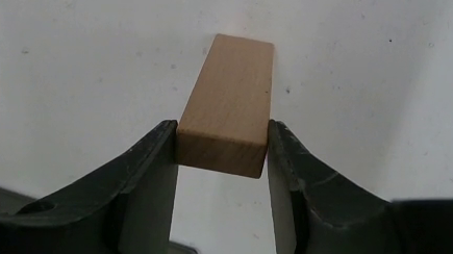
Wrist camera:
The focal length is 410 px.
Q1. Q: how far are the fingertips from the block at pixel column 221, row 131?
[A] 19mm [B] 186mm [C] 40mm [D] 86mm
A1. A

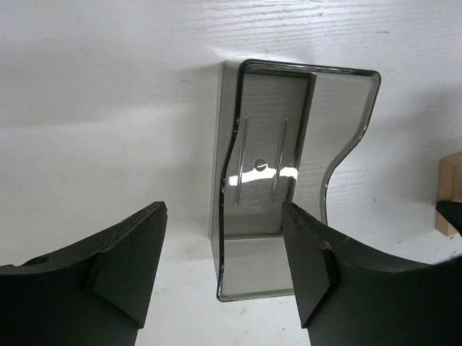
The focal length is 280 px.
Q2. Q: how far are the fingertips from the light-tan wooden block at pixel column 450, row 189?
[A] 623mm [B] 248mm [C] 393mm [D] 157mm
A2. B

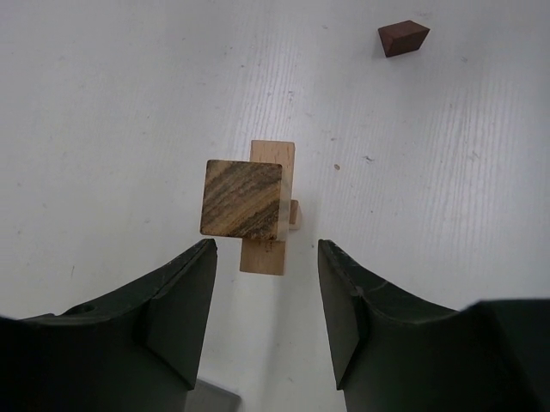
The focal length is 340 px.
Q3. Q: how far are the fingertips from the striped brown wooden block at pixel column 243, row 208?
[A] 9mm [B] 16mm [C] 5mm [D] 30mm
A3. D

